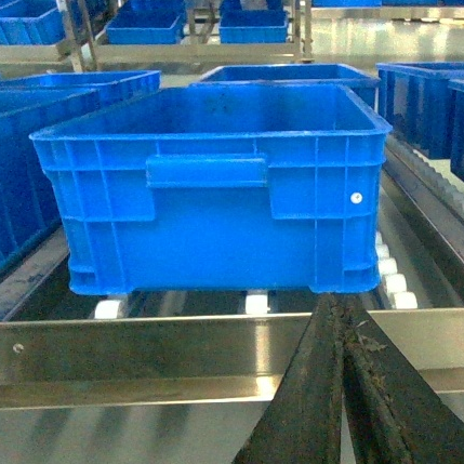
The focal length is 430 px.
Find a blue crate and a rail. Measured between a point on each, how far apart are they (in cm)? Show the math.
Blue crate: pixel (214, 183), depth ≈ 36.9 cm
Rail: pixel (102, 361), depth ≈ 38.7 cm
Gap across the image ≈ 19.0 cm
Depth gap = 38.7 − 36.9 = 1.8 cm
Straight-line distance = √(gap across the image² + depth gap²) = √(19.0² + 1.8²) = 19.1 cm
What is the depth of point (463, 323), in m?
0.389
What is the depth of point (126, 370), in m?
0.392
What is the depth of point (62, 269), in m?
0.463
